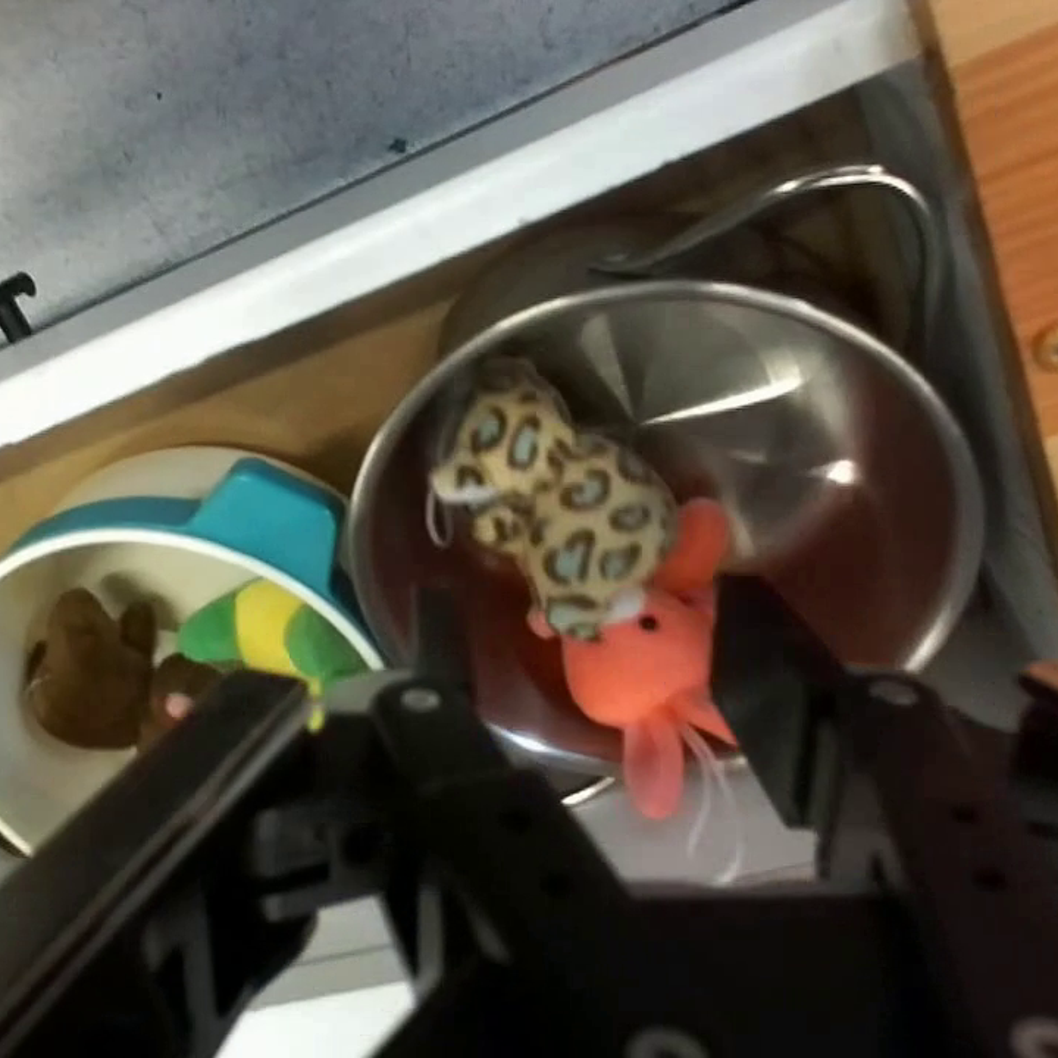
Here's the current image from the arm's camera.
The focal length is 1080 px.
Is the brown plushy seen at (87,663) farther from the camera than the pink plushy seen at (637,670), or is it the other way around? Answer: The brown plushy
